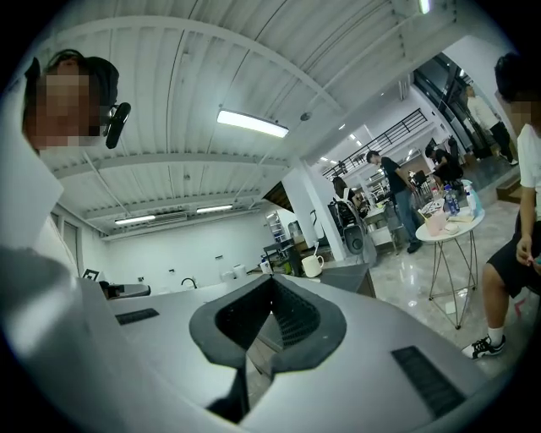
**Question:** camera to the mug at (313, 264) longer than camera to pixel (375, 162)?
**Answer:** no

**Question:** Is pixel (212, 240) farther from the camera than pixel (294, 135), or is it the other way around? Tell me briefly.
**Answer:** Pixel (212, 240), I'd say.

**Question:** If I'm looking through this camera, how far away is pixel (159, 220)? Tell me briefly.
**Answer:** That's 3.16 m.

